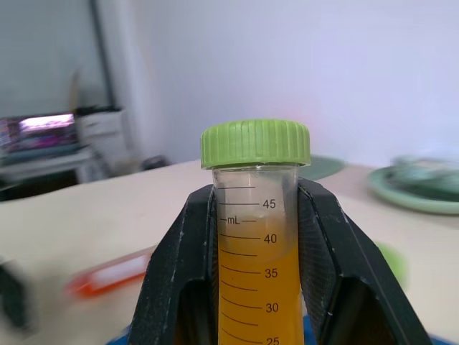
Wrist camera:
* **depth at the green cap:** 7.9cm
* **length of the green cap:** 3.4cm
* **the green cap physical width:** 1.3cm
